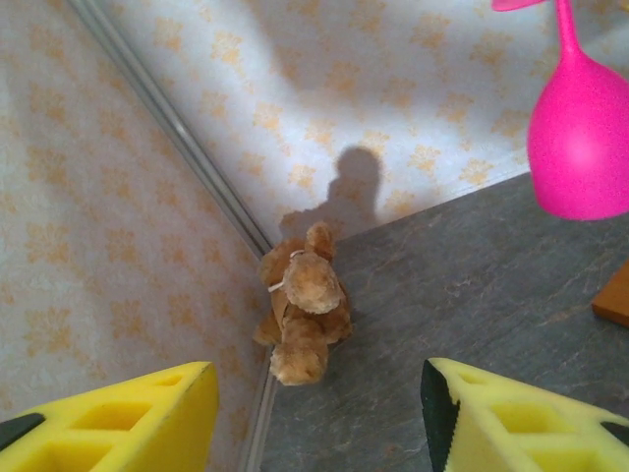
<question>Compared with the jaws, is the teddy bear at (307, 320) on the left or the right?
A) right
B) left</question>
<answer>B) left</answer>
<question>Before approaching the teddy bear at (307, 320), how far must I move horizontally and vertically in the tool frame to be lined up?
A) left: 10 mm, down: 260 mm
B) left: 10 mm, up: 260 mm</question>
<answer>A) left: 10 mm, down: 260 mm</answer>
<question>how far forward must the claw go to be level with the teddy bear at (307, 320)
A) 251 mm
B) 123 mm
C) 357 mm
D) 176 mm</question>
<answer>C) 357 mm</answer>
